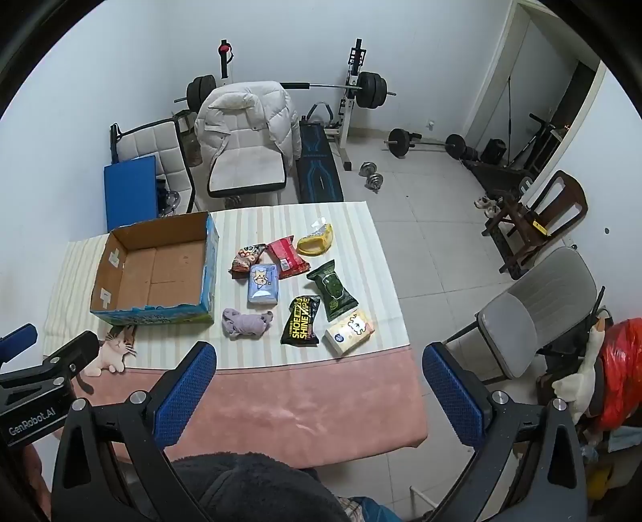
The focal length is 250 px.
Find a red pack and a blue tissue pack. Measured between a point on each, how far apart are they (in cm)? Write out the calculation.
Red pack: at (287, 257), depth ≈ 61.2 cm
Blue tissue pack: at (263, 283), depth ≈ 57.4 cm
Difference in the image plane ≈ 8.2 cm
Depth difference = 61.2 - 57.4 = 3.8 cm
Distance = √(difference in the image plane² + depth difference²) = √(8.2² + 3.8²) = 9.0 cm
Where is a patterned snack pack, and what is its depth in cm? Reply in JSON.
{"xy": [247, 259], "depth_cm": 58.7}
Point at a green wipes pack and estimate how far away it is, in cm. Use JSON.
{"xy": [332, 290], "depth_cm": 57.2}
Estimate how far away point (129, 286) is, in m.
0.550
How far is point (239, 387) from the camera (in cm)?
47.9
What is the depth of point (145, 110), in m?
1.038
